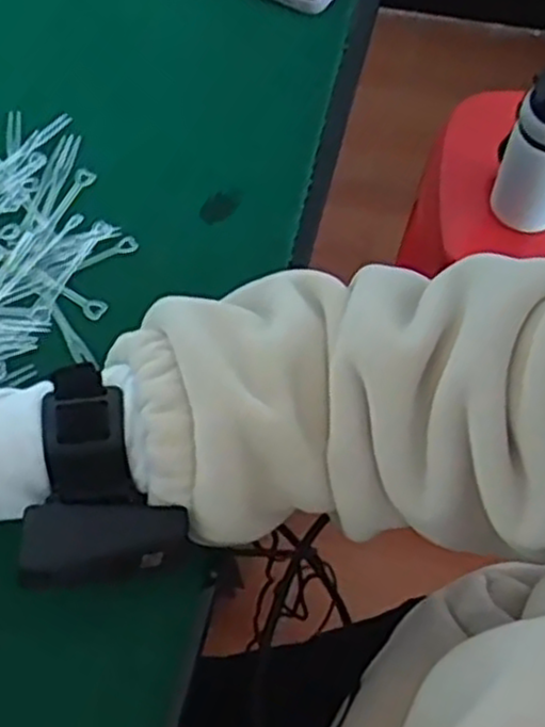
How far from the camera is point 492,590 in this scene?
0.47 m

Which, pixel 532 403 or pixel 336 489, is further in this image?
pixel 336 489

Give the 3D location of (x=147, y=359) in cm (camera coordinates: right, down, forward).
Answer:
(-5.6, -0.2, 37.2)

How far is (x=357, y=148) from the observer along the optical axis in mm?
1437

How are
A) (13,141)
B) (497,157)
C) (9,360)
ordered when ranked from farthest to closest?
(497,157) → (13,141) → (9,360)

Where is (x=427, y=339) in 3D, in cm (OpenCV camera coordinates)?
(6.5, -1.0, 34.6)

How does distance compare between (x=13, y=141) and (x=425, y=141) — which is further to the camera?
(x=425, y=141)

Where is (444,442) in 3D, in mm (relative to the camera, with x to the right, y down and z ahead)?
(72, 33, 342)

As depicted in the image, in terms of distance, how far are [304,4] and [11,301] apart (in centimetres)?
28.8

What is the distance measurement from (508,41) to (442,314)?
1404 millimetres

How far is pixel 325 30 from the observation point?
1.866 ft

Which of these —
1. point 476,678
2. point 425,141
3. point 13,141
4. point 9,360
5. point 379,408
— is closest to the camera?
point 476,678

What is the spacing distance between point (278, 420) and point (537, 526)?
0.12 metres

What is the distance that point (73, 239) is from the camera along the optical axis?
487 mm

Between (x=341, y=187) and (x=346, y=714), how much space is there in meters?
1.10

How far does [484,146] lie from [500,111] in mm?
43

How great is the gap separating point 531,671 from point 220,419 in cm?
15.9

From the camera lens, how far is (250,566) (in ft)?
1.63

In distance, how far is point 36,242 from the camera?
1.596 ft

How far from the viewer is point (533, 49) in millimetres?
1566

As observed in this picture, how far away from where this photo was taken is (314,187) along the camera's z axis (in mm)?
510

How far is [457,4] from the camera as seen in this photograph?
154.4cm

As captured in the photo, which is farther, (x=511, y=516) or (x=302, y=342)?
(x=302, y=342)
